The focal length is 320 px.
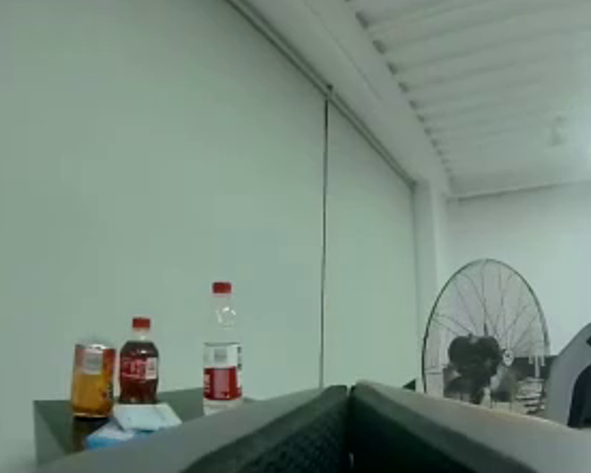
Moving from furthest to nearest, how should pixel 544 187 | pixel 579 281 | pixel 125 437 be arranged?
1. pixel 544 187
2. pixel 579 281
3. pixel 125 437

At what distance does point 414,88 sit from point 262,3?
1.365m

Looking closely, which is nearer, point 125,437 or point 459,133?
point 125,437

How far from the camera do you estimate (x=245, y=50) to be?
1.370m

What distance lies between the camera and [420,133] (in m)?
2.632

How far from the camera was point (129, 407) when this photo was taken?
388 mm

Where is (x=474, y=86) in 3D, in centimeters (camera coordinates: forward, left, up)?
(204.9, -131.2, 114.4)

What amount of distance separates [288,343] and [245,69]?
4.010 feet

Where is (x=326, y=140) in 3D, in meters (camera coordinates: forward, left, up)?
(1.851, -0.173, 0.569)

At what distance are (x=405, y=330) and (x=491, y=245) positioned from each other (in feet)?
5.226

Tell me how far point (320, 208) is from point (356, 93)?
0.857 meters

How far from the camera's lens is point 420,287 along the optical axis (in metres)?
2.798

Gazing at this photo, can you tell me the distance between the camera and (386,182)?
2.542 metres

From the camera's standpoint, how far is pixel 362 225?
6.839ft

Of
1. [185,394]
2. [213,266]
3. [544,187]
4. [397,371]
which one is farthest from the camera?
[544,187]

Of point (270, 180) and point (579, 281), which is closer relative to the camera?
point (270, 180)

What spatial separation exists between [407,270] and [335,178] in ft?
4.217

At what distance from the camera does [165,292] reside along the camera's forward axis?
3.219ft

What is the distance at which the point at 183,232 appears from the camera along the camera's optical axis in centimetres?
105.6

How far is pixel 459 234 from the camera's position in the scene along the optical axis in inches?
133.19

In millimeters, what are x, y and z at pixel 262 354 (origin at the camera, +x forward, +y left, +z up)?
(1253, 138, -464)

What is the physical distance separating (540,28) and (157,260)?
2.374m

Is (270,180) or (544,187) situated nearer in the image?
(270,180)
